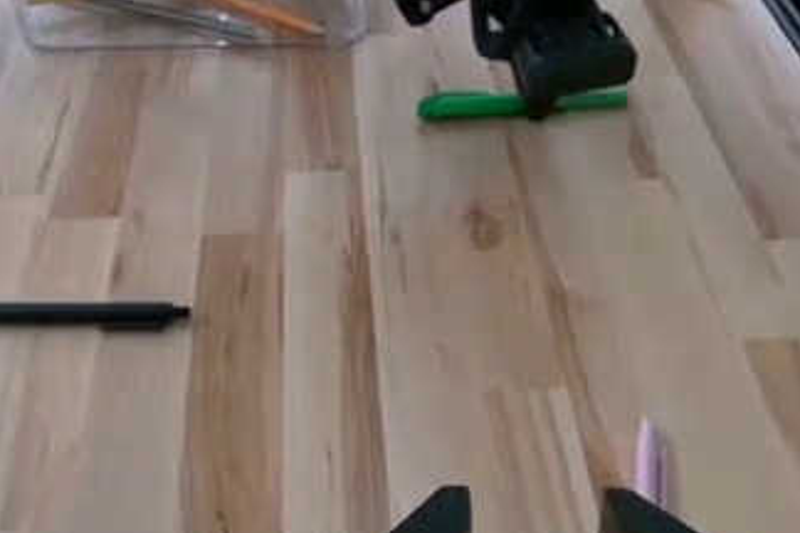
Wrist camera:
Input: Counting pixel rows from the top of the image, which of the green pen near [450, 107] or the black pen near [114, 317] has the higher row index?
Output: the black pen
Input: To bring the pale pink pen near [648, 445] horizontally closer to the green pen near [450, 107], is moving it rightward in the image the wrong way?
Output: yes
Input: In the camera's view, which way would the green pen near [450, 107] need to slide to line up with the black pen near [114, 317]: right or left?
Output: left
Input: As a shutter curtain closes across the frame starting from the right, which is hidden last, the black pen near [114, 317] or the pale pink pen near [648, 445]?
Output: the black pen
